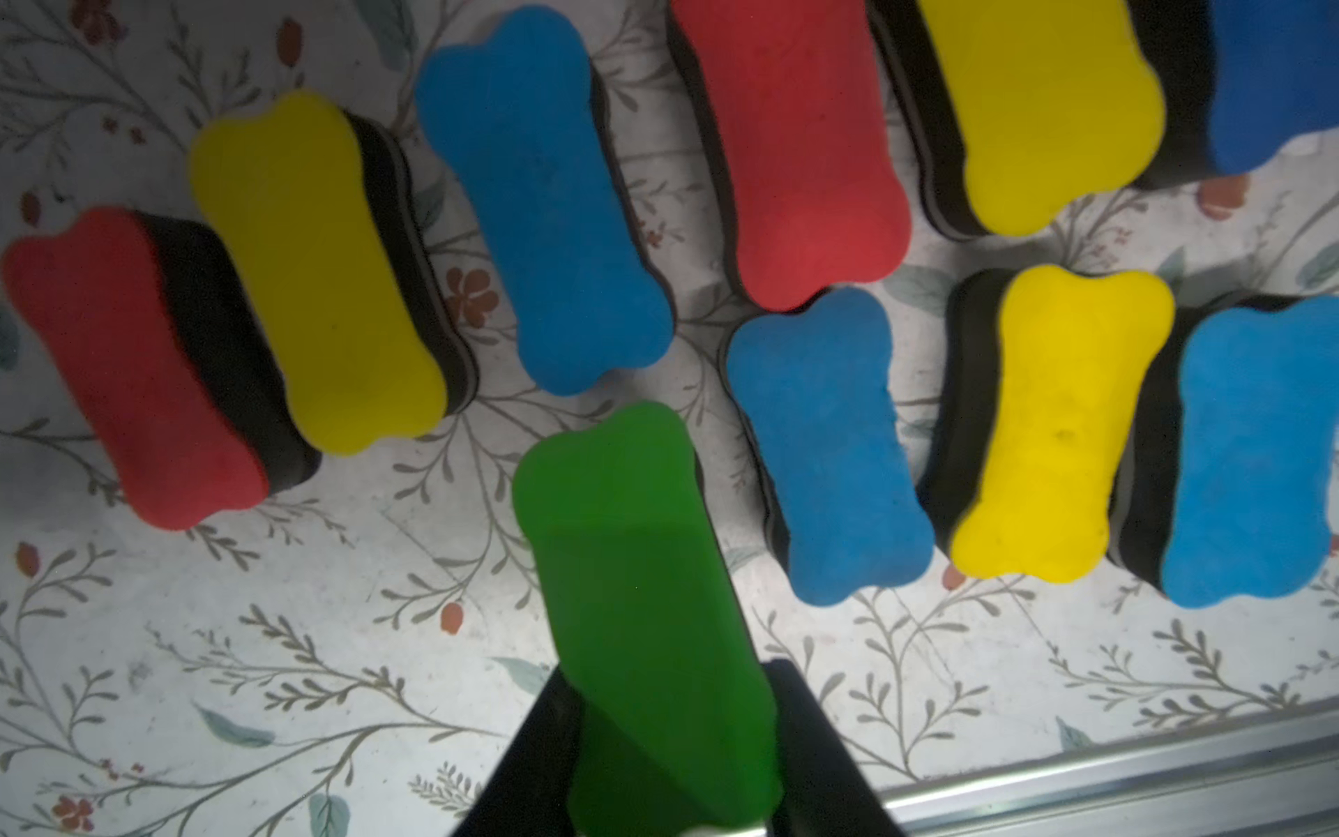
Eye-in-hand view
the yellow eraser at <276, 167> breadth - 0.033 meters
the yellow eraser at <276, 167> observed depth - 0.098 meters
